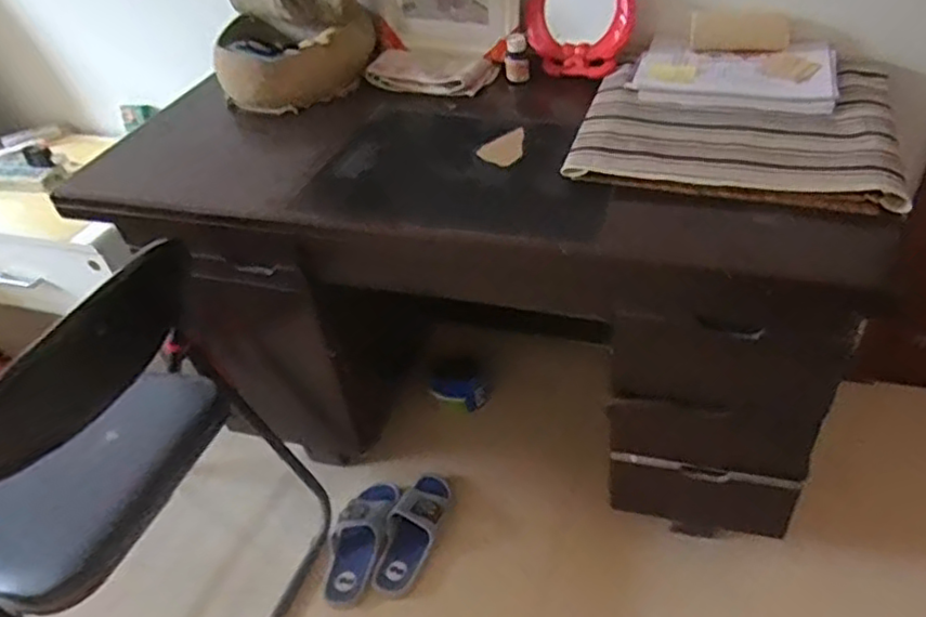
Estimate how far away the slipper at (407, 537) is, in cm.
139.8
